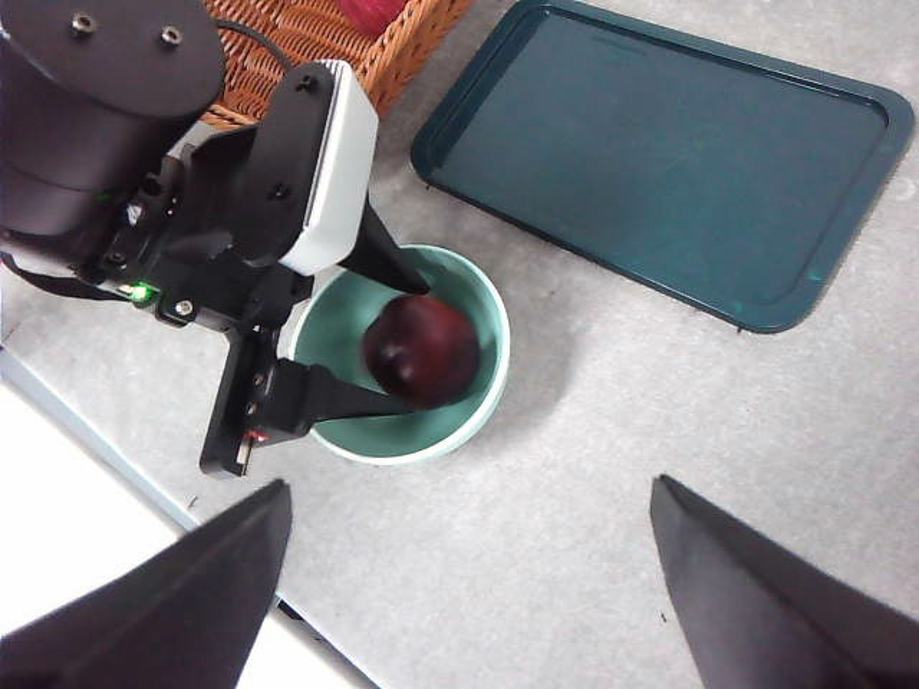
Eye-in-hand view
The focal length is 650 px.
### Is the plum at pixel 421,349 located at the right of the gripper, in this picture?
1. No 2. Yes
1

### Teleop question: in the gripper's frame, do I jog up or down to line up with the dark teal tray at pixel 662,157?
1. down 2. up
2

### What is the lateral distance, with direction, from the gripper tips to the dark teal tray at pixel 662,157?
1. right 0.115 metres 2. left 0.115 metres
1

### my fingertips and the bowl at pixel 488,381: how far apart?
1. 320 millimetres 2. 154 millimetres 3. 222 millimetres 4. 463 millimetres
3

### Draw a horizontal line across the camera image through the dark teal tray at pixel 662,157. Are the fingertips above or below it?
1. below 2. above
1

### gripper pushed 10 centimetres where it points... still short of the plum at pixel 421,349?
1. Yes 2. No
1

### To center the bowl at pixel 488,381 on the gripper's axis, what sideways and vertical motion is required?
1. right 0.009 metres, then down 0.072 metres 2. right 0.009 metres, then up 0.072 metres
1

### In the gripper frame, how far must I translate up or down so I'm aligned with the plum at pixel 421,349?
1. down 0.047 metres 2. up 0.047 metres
1

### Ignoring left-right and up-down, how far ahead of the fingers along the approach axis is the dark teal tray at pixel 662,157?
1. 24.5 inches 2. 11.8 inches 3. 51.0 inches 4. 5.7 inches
2

